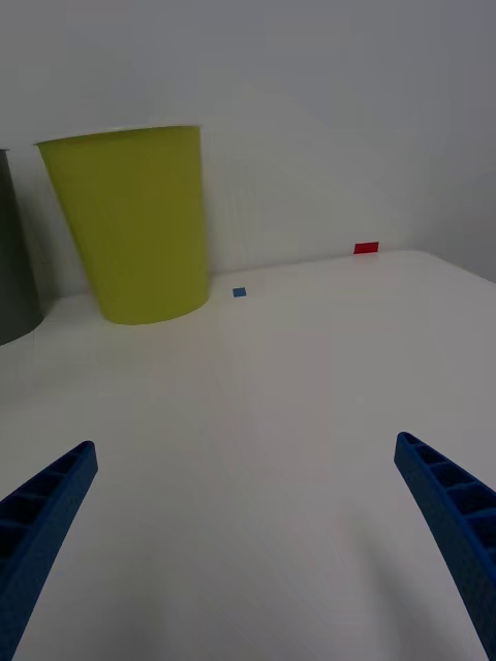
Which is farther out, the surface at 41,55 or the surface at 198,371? surface at 41,55
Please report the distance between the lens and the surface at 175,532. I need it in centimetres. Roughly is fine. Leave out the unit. 24
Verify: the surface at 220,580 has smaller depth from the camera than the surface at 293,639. No
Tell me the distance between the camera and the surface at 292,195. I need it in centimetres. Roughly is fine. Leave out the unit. 65
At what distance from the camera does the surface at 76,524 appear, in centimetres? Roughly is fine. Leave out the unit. 25
